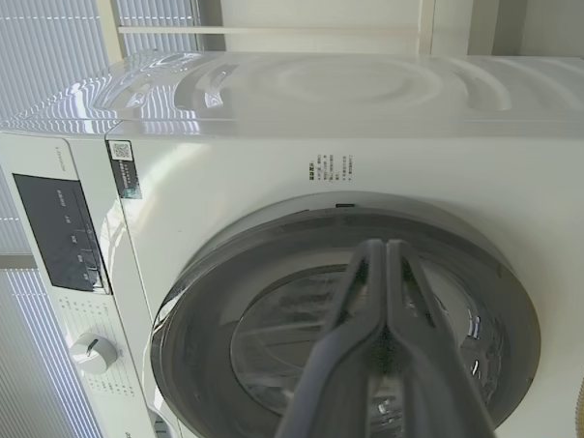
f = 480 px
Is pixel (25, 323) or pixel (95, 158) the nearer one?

pixel (95, 158)

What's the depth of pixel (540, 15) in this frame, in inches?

37.1

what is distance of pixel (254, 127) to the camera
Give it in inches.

19.6

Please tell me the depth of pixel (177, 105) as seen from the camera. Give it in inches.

22.1

